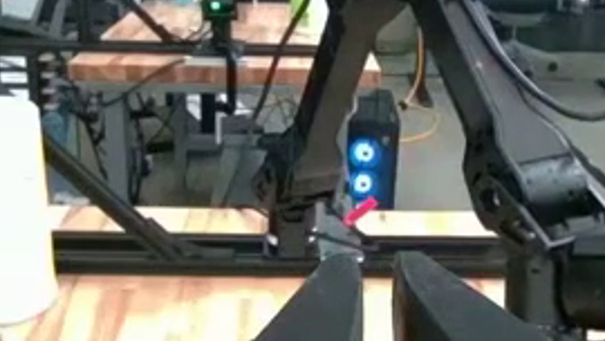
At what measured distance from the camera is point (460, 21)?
1.788 ft

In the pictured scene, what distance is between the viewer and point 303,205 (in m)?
0.829

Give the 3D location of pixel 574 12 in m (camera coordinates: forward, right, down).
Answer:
(4.277, 1.608, -0.933)

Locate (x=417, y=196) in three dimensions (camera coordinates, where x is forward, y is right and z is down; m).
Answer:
(2.917, 0.461, 0.102)

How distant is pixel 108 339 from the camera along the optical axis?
723 millimetres

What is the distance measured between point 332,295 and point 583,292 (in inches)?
16.18

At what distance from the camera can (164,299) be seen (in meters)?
0.792

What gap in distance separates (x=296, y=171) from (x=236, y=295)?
0.152 meters

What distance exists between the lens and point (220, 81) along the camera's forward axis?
1.758 meters

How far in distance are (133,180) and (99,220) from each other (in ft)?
3.665

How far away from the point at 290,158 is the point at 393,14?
214 millimetres

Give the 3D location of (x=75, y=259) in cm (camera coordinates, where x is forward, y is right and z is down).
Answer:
(84.4, -26.1, 10.2)

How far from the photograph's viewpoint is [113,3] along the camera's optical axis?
2.389 meters

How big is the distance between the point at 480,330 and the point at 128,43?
1.925 m

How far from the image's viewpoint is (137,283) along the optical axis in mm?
820

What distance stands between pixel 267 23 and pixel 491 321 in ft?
5.976

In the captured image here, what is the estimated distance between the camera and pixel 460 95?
0.539 metres

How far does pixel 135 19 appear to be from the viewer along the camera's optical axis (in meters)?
2.187
